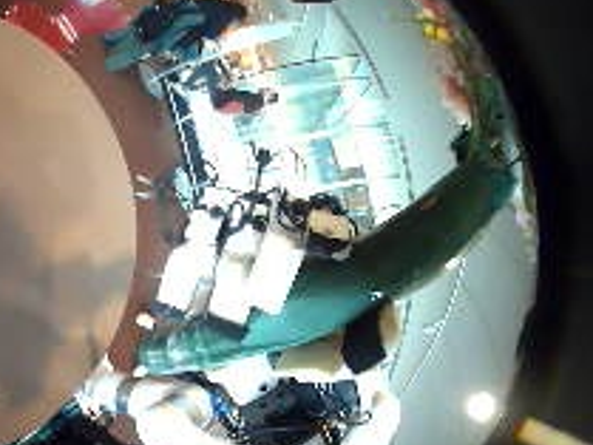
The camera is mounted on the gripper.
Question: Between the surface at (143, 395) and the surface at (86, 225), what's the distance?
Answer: 39.3 centimeters

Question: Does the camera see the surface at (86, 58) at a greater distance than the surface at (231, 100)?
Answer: no

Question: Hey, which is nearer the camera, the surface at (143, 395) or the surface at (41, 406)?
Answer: the surface at (41, 406)

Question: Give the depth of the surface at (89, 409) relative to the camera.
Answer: 21.9 centimeters

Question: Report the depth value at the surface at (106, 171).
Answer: 37.8 centimeters

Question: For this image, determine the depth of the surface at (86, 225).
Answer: 29.0 centimeters

